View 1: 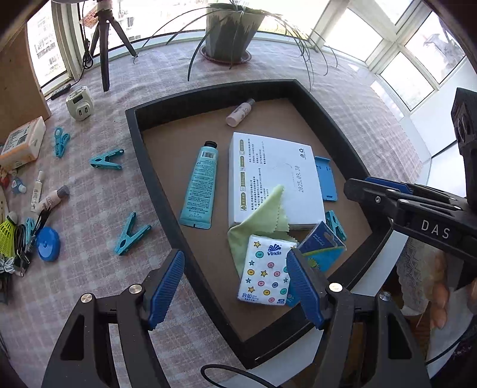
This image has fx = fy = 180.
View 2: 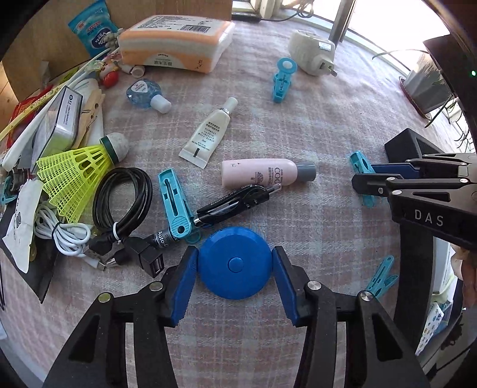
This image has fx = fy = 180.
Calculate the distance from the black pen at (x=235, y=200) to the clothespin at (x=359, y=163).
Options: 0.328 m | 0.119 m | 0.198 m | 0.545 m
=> 0.119 m
